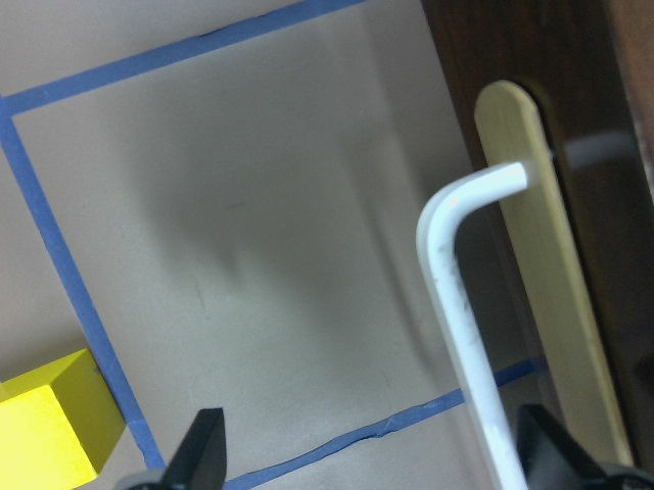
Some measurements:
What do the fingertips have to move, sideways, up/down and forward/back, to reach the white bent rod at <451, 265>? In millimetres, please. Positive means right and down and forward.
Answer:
(25, -53, -9)
